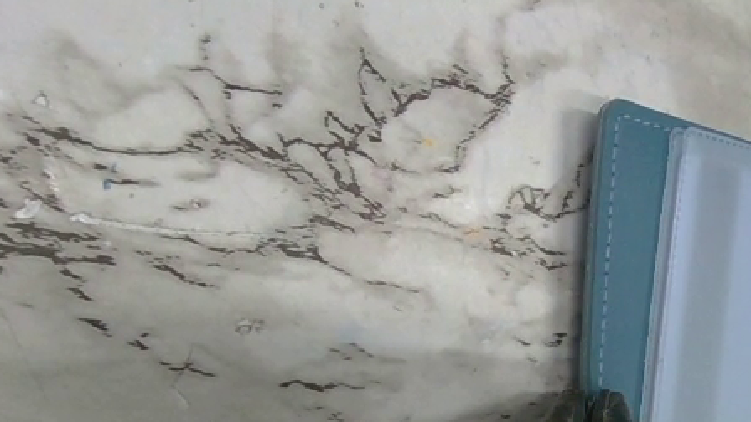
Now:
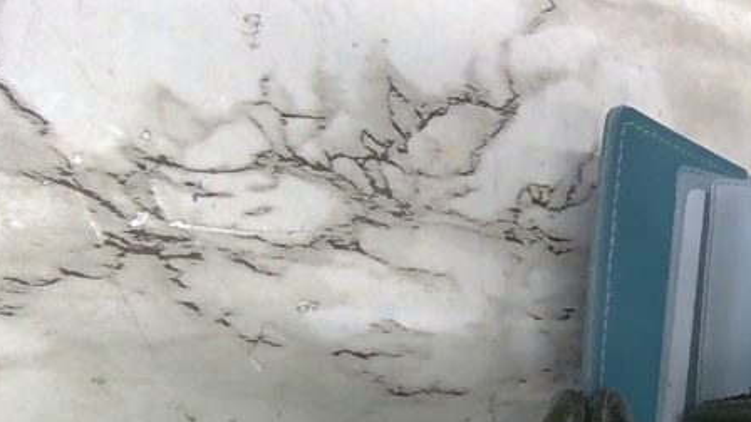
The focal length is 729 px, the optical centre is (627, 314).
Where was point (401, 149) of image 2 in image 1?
[373, 138]
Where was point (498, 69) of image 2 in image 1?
[492, 49]
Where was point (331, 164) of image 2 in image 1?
[286, 151]
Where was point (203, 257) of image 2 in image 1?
[115, 261]
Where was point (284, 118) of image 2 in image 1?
[228, 90]
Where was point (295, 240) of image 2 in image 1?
[237, 243]
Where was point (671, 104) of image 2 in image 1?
[679, 103]
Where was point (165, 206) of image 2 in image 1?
[64, 194]
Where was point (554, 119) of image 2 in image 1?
[551, 112]
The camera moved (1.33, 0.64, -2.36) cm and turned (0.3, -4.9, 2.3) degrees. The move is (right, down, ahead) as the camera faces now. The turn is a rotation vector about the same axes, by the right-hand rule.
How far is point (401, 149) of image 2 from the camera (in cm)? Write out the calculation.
In image 1: (373, 138)
Lens distortion: small
Corrected for the turn = (373, 138) rotated by (-0.3, 4.9, -2.3) degrees = (435, 155)
Parallax in x = 435 - 401 = 34 px
Pixels from centre = 435 - 627 = -192 px
Depth = (focal length * move right - pixels from centre * move ahead) / parallax = (729 * 1.33 - (-192) * (-2.36)) / 34 = (969.57 - 453.12) / 34 = 516.45 / 34 = 15.2 cm
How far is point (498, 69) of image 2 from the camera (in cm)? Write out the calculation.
In image 1: (492, 49)
Lens distortion: small
Corrected for the turn = (492, 49) rotated by (-0.3, 4.9, -2.3) degrees = (546, 61)
Parallax in x = 546 - 498 = 48 px
Pixels from centre = 546 - 627 = -81 px
Depth = (focal length * move right - pixels from centre * move ahead) / parallax = (729 * 1.33 - (-81) * (-2.36)) / 48 = (969.57 - 191.16) / 48 = 778.41 / 48 = 16.2 cm
